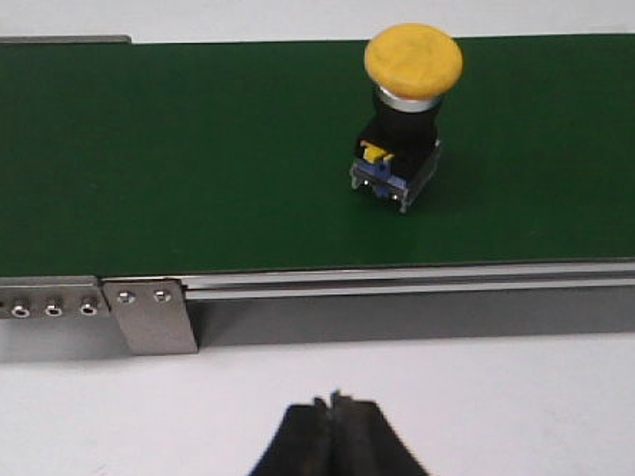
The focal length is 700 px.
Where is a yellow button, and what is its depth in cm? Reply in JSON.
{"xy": [414, 59], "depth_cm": 27.5}
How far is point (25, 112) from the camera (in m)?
0.353
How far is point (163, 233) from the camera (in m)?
0.316
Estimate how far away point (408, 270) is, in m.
0.310
